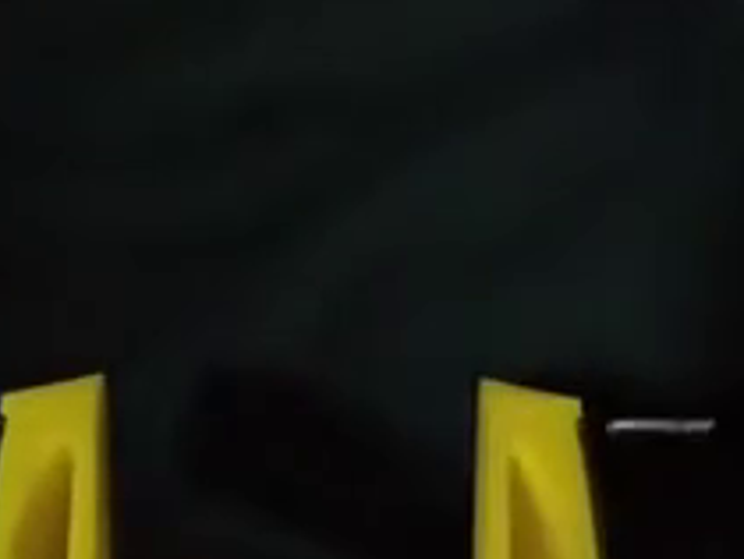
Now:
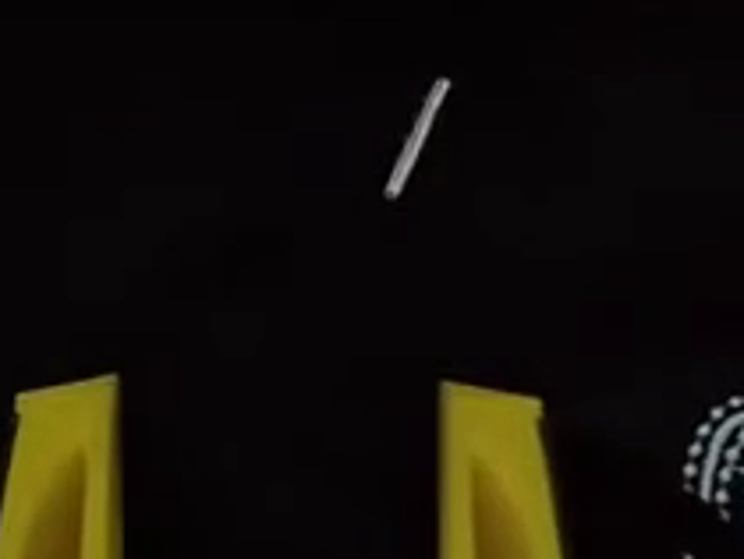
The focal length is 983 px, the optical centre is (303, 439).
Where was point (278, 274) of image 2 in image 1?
out of view
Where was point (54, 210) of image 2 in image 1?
out of view
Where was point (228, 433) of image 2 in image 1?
out of view
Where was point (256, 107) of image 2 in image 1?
out of view
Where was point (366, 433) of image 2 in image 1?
out of view
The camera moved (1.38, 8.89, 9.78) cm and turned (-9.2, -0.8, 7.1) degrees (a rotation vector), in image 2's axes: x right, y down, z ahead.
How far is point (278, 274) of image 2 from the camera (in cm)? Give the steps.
In image 1: out of view, so can't triangulate
Estimated depth ≈ 18.9 cm
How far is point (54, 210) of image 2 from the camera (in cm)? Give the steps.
In image 1: out of view, so can't triangulate
Estimated depth ≈ 19.1 cm
